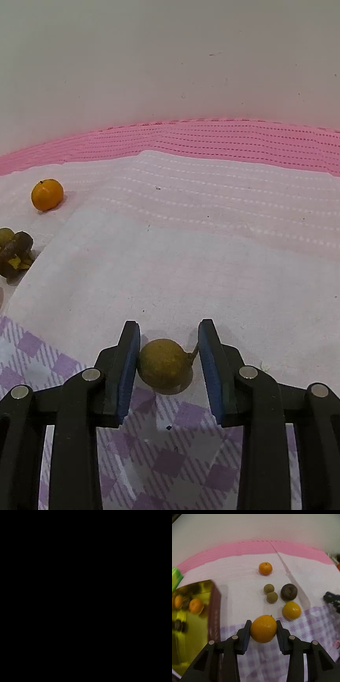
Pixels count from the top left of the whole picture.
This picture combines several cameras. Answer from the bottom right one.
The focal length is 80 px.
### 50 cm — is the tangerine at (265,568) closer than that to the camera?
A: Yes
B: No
A: Yes

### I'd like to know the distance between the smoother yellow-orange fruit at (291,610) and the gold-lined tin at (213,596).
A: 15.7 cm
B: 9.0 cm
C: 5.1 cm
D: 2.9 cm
A: 15.7 cm

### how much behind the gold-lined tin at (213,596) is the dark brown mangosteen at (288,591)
2.6 cm

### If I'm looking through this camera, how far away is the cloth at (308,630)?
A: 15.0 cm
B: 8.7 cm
A: 15.0 cm

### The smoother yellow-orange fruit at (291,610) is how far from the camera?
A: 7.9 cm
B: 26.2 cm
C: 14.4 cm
C: 14.4 cm

